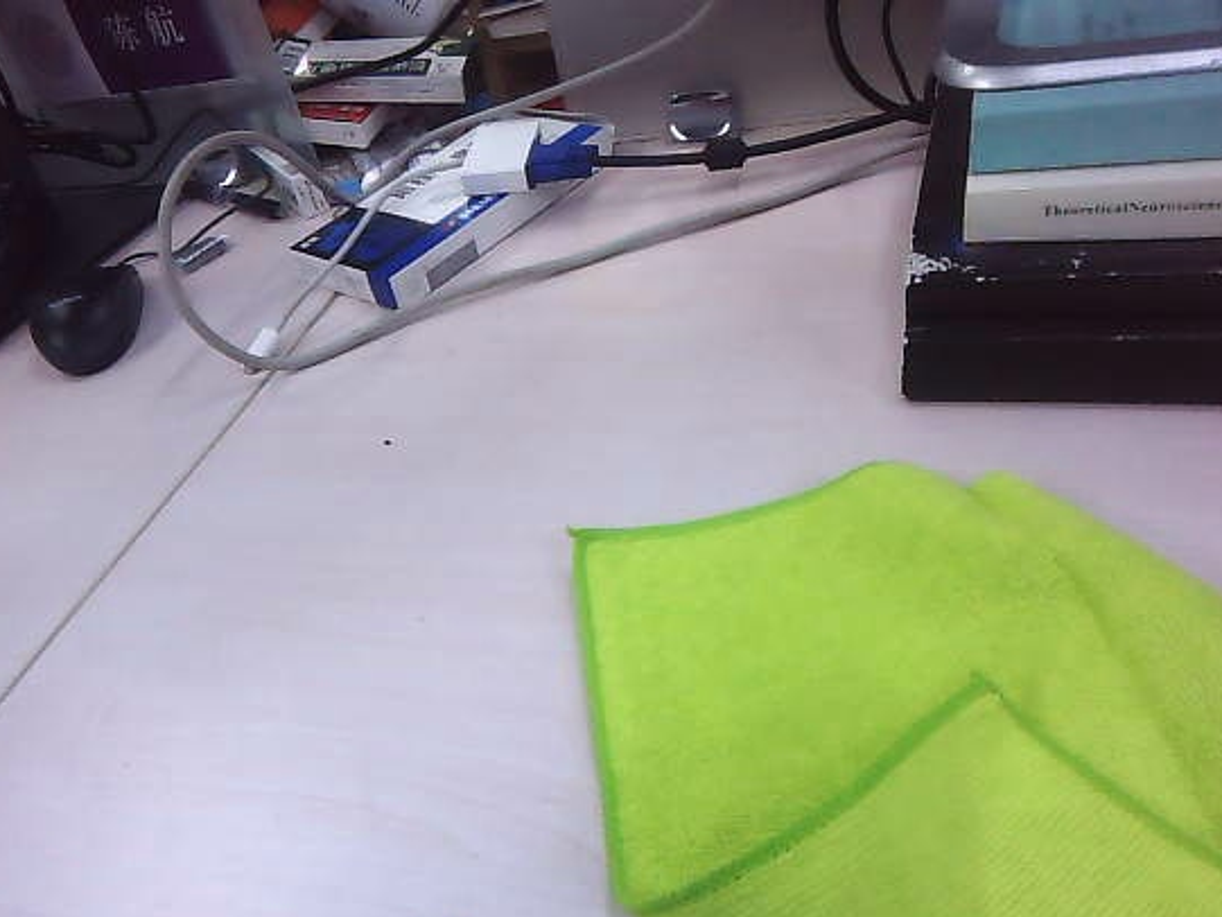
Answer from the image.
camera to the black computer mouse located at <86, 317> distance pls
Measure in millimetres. ~598 millimetres
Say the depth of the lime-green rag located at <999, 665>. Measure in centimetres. ~29.9 centimetres
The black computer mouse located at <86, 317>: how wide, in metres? ~0.066 metres
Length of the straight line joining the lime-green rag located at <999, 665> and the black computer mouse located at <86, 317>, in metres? ~0.520 metres
